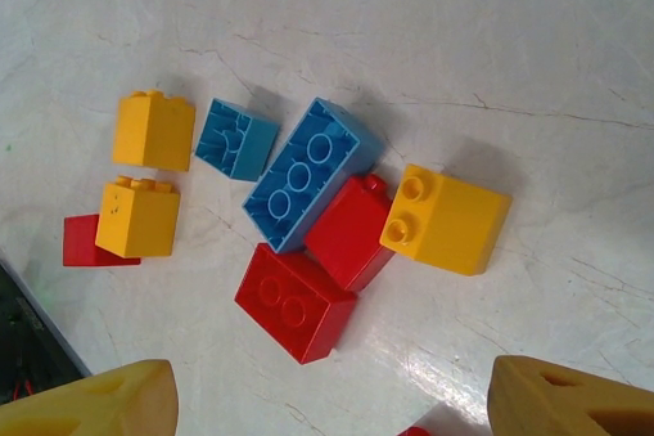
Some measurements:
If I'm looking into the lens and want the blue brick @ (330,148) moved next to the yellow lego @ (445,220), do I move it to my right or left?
left

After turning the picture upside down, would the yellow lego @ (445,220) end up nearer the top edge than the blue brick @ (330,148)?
yes

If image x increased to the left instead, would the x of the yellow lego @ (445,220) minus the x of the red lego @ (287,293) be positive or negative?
negative

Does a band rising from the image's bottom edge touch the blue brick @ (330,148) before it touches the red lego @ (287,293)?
no

